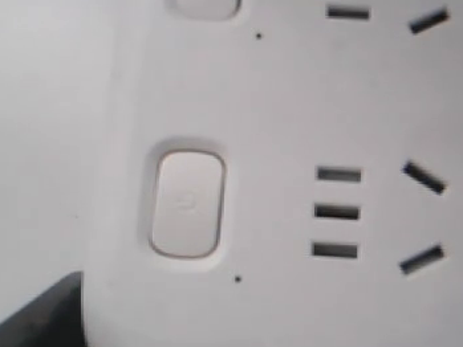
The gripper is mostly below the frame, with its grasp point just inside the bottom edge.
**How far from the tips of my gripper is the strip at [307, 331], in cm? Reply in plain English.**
From the fingertips, the distance to the strip at [307, 331] comes to 2.3 cm.

